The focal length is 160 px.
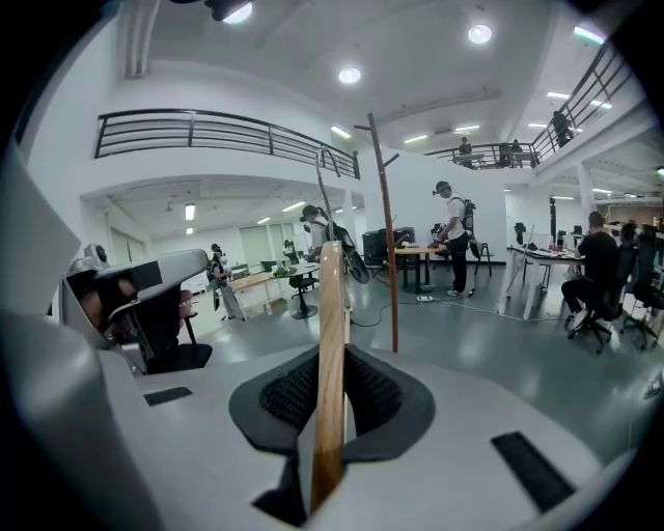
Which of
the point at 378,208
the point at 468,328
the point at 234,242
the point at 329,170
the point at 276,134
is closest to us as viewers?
the point at 468,328

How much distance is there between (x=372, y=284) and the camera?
136.33 inches

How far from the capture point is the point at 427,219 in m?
4.082

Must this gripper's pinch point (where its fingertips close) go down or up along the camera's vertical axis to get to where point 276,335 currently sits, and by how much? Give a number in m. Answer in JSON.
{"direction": "down", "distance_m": 0.962}

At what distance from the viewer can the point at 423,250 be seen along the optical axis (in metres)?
2.302

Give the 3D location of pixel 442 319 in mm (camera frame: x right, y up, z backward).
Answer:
(1402, -704, -1770)

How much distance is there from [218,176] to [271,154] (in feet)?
4.107

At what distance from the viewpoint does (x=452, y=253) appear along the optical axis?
217.1 centimetres

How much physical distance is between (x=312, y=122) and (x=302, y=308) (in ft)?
17.690

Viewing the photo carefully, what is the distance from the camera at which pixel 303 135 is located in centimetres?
331.1

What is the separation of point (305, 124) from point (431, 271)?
17.879ft

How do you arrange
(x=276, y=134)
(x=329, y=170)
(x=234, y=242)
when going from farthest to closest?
(x=234, y=242), (x=329, y=170), (x=276, y=134)

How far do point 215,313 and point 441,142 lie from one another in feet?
37.231

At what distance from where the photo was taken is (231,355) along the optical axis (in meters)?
1.737

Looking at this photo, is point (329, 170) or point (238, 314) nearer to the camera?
point (238, 314)

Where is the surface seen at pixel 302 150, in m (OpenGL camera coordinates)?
(-0.844, 2.962, -3.459)

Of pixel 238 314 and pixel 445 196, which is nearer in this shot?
pixel 445 196

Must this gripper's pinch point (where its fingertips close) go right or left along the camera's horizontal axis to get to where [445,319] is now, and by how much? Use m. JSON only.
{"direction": "right", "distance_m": 1.444}

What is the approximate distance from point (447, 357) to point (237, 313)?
146.17 inches

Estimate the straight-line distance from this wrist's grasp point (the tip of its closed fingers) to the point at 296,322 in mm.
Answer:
2544

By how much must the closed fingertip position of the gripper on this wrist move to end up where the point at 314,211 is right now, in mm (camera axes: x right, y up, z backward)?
(-251, 749, -1801)

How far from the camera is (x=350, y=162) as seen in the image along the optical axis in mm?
5041

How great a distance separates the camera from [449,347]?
1295mm

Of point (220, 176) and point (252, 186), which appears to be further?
point (252, 186)

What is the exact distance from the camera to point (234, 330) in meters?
2.395

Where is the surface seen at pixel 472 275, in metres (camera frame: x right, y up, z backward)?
(3.112, -0.206, -2.900)

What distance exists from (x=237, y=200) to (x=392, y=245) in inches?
169.74
